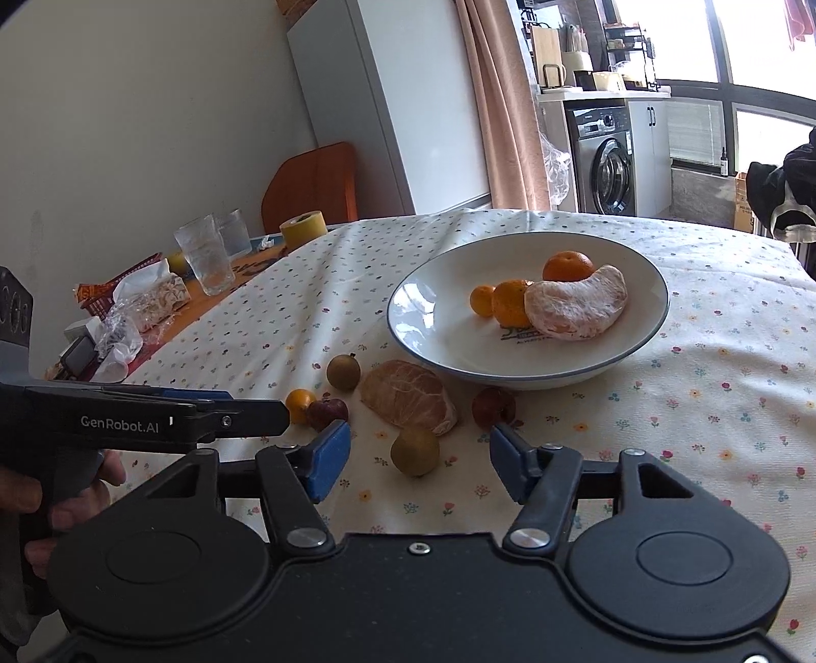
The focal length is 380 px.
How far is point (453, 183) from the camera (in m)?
1.157
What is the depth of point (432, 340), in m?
0.282
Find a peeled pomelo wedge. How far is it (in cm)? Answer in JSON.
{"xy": [408, 396], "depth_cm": 23.0}
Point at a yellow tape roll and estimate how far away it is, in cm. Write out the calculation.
Location: (304, 228)
Endpoints: (283, 238), (324, 218)
Apparent span = sqrt((324 - 283)^2 + (238 - 218)^2) = 46 px
Actual span ≈ 7.9 cm
Depth = focal length * actual span / apparent span = 380 * 7.9 / 46 = 65.3 cm
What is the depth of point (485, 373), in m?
0.249
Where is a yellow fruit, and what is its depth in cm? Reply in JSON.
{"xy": [300, 406], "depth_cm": 24.4}
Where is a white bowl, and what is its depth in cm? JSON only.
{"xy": [434, 306], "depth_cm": 31.4}
